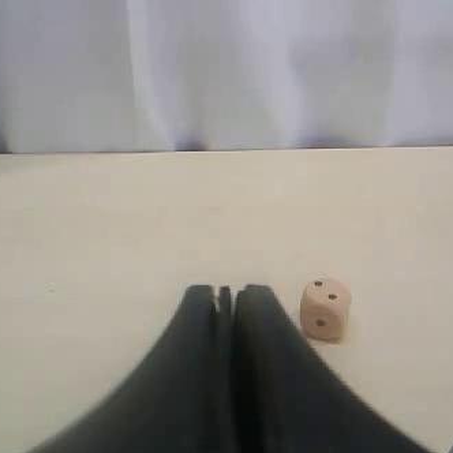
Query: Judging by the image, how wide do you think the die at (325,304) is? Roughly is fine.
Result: 3 cm.
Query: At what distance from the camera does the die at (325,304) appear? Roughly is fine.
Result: 42 cm.
